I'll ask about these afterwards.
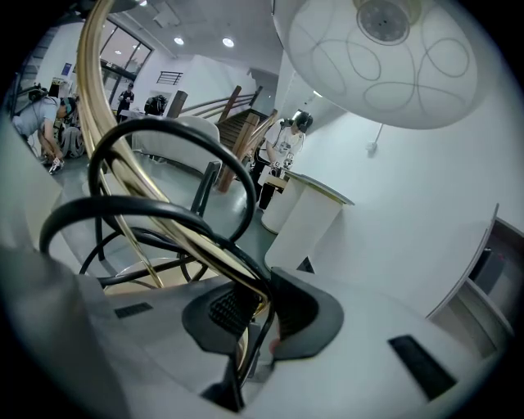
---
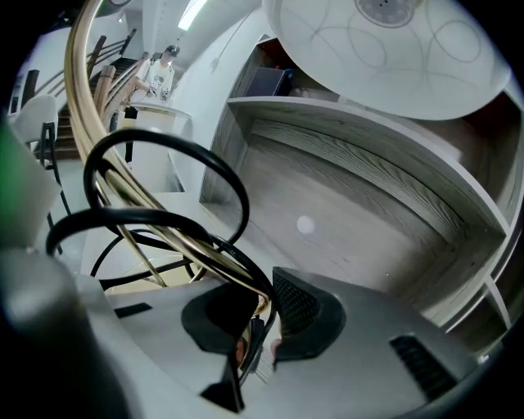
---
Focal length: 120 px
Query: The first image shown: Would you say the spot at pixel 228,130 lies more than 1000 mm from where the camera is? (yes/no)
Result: yes
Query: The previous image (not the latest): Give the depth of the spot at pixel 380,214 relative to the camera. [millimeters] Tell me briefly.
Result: It's 639 mm away.
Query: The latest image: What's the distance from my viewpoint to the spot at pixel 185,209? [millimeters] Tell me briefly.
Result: Depth: 340 mm.
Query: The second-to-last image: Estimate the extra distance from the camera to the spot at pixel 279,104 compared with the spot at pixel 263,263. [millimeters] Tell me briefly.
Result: It's 1726 mm deeper.
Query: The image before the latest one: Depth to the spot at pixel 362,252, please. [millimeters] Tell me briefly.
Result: 655 mm or so.
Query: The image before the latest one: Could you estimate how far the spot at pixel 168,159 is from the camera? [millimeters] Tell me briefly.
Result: Around 543 mm.
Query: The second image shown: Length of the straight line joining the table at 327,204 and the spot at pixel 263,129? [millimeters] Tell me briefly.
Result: It's about 293 mm.
